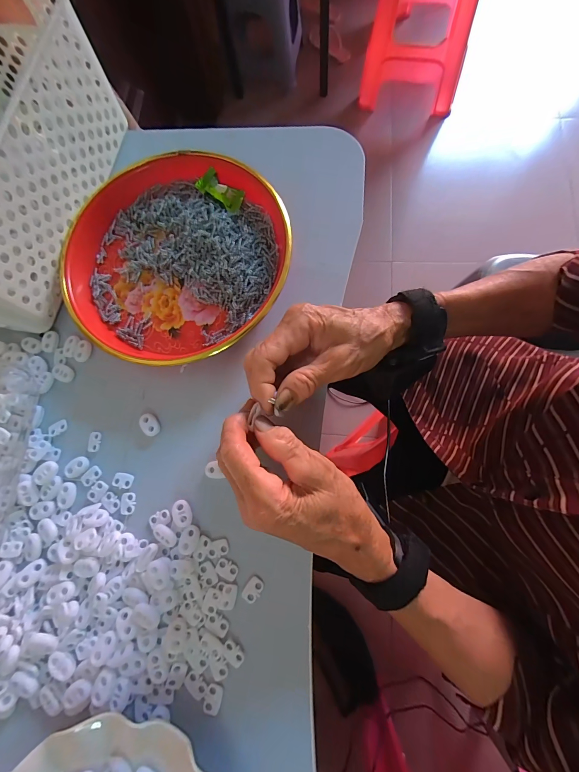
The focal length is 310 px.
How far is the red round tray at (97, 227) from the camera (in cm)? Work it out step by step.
Edges: (60, 258), (290, 258)
True size: about 22.2 cm
Size in the image = 290 - 60 = 230 px
Depth = focal length * true size / size in the image = 310 * 22.2 / 230 = 29.9 cm
